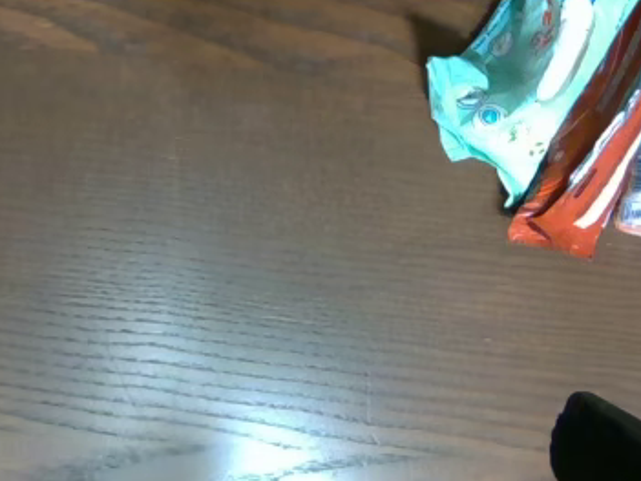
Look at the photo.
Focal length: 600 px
Of the point at (517, 35) and the point at (430, 450), the one in front from the camera's view is the point at (517, 35).
The distance separating the point at (203, 353) and the point at (287, 410) is roughly 50 millimeters.
The point at (316, 315) is at a depth of 287 millimeters.
As the crow flies, the point at (517, 35) to the point at (391, 202) is 89 millimeters.
The point at (55, 450) and the point at (316, 315) are 144 millimeters apart.
